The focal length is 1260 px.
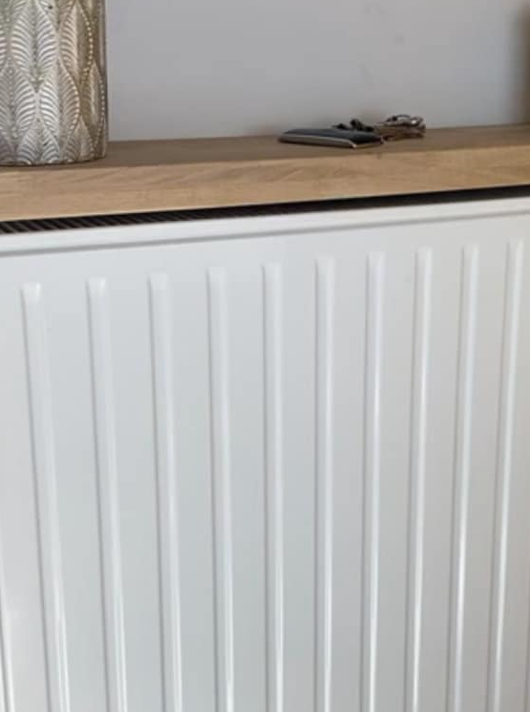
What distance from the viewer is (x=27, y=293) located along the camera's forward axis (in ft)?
2.86

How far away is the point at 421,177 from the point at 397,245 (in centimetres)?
6

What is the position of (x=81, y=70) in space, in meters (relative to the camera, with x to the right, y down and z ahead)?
(-0.12, -0.19, 0.86)

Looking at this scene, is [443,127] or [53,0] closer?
[53,0]

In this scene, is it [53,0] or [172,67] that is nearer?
[53,0]

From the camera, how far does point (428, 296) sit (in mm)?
1015

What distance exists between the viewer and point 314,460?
100cm

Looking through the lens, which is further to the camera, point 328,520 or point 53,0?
point 328,520

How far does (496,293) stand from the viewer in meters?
1.05

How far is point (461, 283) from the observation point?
103 centimetres

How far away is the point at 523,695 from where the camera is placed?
117 centimetres

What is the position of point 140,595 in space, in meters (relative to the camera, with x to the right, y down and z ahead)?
(-0.09, 0.18, 0.96)

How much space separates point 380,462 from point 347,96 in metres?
0.33

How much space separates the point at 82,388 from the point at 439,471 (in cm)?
33

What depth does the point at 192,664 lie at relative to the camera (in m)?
0.99

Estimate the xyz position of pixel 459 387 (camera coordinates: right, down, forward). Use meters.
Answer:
(0.16, 0.03, 1.05)

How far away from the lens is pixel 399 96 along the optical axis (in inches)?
44.6

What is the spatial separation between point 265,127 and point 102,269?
0.26 m

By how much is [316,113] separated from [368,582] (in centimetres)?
41

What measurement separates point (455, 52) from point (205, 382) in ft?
1.39

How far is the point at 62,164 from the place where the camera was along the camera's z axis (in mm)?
863
